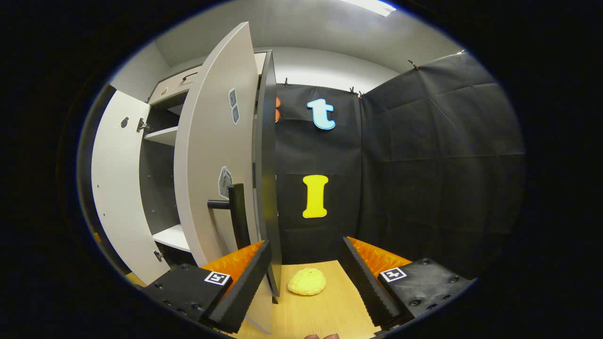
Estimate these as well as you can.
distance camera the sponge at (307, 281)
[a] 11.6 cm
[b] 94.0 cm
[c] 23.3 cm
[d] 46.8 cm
[d] 46.8 cm
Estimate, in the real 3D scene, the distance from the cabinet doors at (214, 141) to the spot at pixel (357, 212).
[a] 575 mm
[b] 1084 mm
[b] 1084 mm
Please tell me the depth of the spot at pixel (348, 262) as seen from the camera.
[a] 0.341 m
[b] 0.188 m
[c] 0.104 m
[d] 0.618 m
[c] 0.104 m
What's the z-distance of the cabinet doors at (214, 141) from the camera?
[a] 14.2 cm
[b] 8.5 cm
[a] 14.2 cm
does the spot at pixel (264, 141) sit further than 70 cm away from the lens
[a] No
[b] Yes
[a] No
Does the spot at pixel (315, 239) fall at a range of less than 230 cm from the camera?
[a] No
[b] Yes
[b] Yes
